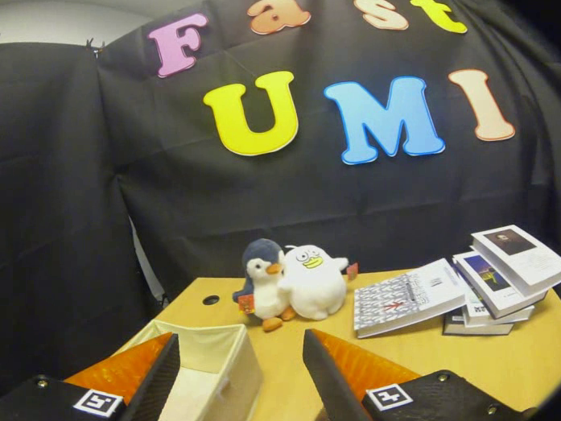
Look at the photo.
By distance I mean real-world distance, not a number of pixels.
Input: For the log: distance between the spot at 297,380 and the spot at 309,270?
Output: 27.3 centimeters
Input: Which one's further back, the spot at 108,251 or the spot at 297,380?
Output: The spot at 108,251
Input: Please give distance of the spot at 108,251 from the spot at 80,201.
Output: 25.3 centimeters
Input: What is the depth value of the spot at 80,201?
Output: 76.6 centimeters
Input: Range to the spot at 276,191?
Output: 87.5 centimeters
